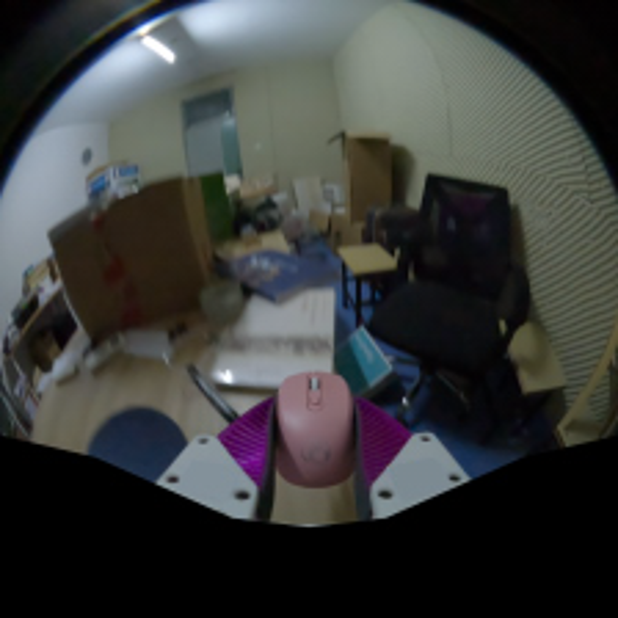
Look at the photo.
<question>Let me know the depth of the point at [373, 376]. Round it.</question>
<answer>1.04 m, roughly.</answer>
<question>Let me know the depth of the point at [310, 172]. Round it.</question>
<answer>3.24 m, roughly.</answer>
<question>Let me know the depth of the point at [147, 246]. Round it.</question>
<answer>0.42 m, roughly.</answer>
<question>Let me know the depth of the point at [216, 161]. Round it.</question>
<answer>2.97 m, roughly.</answer>
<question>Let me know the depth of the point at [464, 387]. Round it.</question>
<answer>1.00 m, roughly.</answer>
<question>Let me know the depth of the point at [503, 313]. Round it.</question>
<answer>0.78 m, roughly.</answer>
